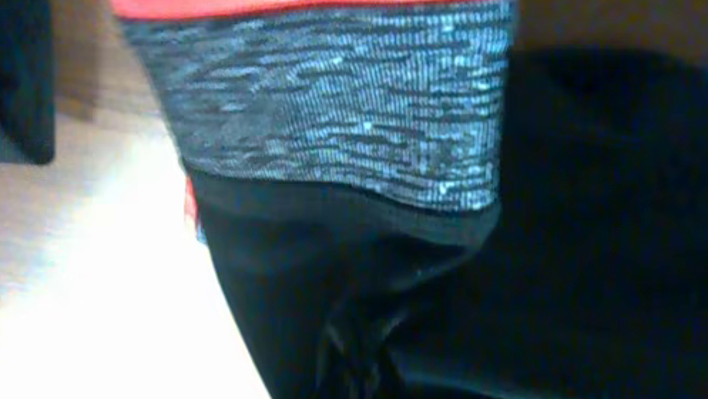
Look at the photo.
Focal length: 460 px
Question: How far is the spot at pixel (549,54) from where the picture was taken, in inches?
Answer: 7.9in

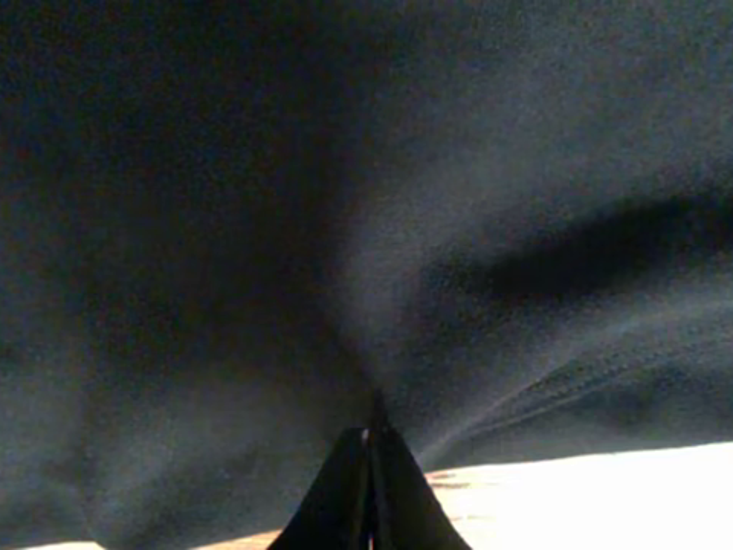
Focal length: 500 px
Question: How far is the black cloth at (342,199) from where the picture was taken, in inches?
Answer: 3.8in

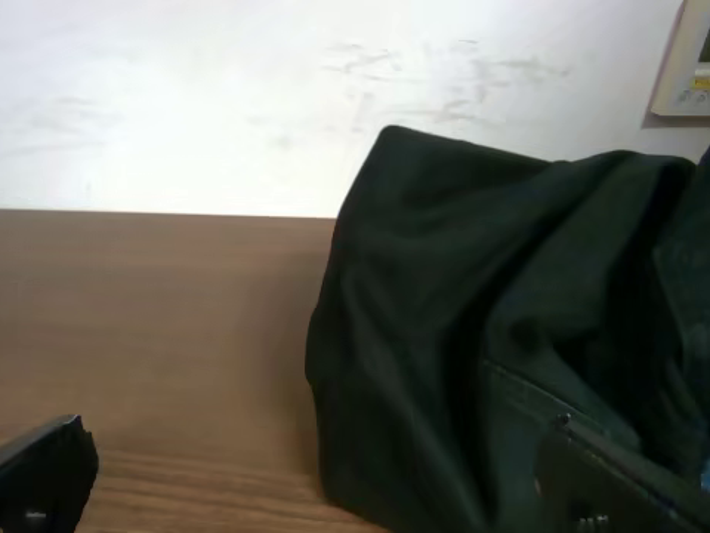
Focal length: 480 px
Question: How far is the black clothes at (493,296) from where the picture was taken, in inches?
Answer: 10.0in

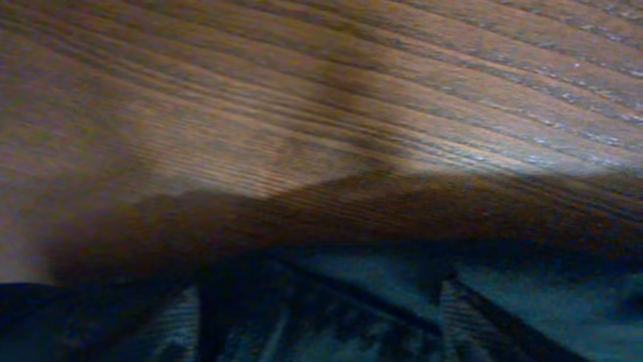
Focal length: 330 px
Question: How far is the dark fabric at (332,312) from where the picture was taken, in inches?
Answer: 3.8in

